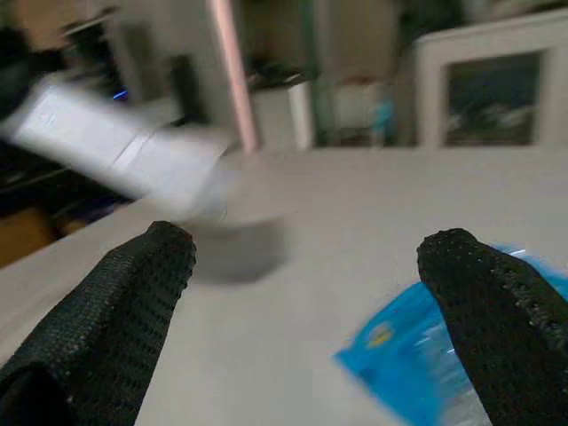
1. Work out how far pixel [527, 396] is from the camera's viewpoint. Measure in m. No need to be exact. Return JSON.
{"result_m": 0.06}
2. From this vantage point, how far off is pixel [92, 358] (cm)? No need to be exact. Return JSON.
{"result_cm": 6}
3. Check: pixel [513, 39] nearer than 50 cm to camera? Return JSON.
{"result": false}
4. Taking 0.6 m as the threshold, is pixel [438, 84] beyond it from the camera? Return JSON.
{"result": true}
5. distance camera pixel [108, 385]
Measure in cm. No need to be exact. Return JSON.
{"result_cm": 6}
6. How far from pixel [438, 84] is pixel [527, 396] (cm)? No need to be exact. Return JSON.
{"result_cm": 109}
